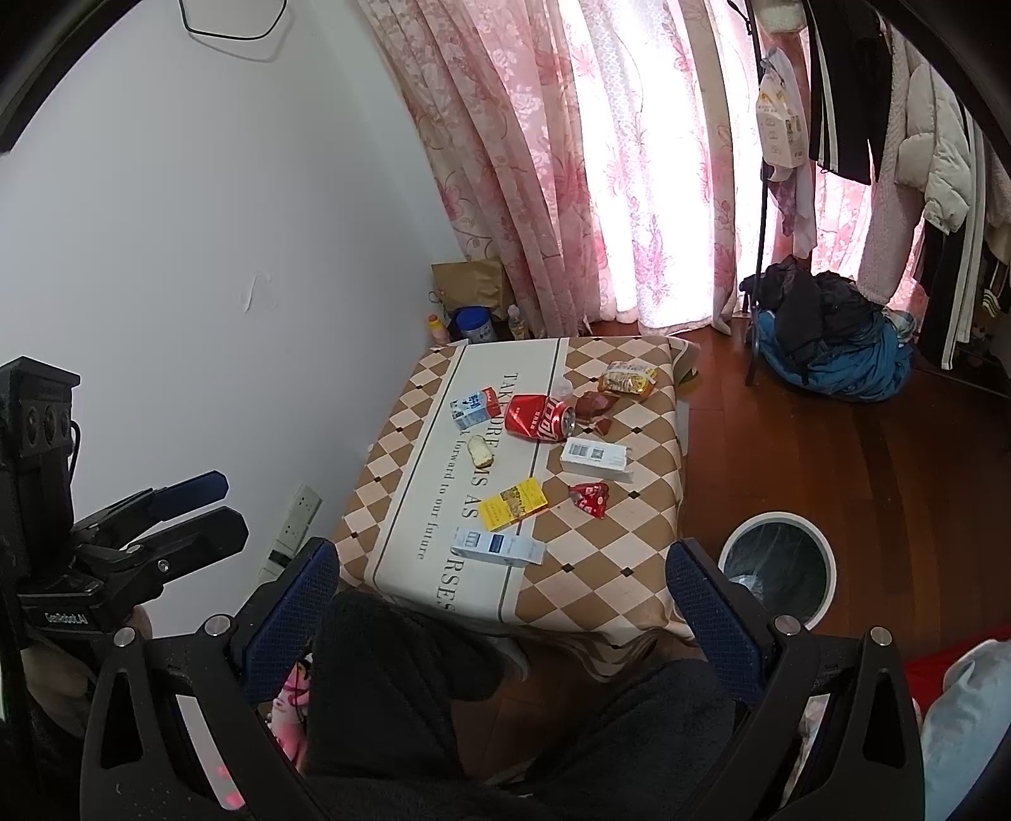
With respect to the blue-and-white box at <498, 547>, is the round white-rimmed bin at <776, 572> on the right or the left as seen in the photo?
Right
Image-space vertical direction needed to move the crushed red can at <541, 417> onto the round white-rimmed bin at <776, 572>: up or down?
Down
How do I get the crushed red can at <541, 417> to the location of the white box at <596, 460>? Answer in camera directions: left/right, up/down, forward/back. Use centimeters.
7.5 centimeters to the right; 6.4 centimeters down; 6.5 centimeters back
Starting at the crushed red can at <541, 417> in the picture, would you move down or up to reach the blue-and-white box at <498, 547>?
Down
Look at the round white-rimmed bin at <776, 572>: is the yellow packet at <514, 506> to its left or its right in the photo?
Left
